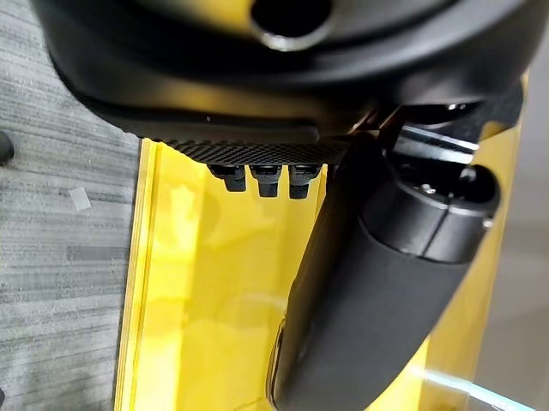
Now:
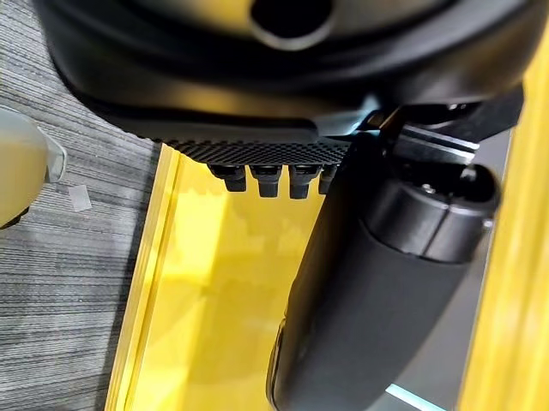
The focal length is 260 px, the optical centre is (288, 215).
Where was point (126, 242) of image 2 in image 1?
[125, 235]
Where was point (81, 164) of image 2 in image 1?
[79, 169]
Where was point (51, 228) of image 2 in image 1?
[58, 226]
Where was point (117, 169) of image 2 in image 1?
[110, 171]
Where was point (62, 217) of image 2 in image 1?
[66, 216]
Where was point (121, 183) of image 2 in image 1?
[114, 183]
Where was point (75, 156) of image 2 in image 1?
[72, 163]
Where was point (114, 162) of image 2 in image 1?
[106, 165]
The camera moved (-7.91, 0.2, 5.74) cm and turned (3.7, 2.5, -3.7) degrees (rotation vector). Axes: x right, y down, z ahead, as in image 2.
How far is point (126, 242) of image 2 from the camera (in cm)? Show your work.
Same point in image 1: (125, 235)
Lens distortion: small
Without the rotation = (125, 235) rotated by (-3.7, -2.5, 3.7) degrees = (106, 241)
Parallax in x = 106 - 126 = -20 px
Pixels from centre = 106 - 288 = -182 px
Depth = (focal length * move right - pixels from centre * move ahead) / parallax = (260 * (-7.91) - (-182) * 5.74) / (-20) = (-2056.6 - (-1044.68)) / (-20) = -1011.92 / (-20) = 50.6 cm
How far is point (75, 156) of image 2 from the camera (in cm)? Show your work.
Same point in image 1: (72, 163)
Lens distortion: small
Without the rotation = (72, 163) rotated by (-3.7, -2.5, 3.7) degrees = (58, 164)
Parallax in x = 58 - 75 = -17 px
Pixels from centre = 58 - 288 = -230 px
Depth = (focal length * move right - pixels from centre * move ahead) / parallax = (260 * (-7.91) - (-230) * 5.74) / (-17) = (-2056.6 - (-1320.2)) / (-17) = -736.4 / (-17) = 43.3 cm
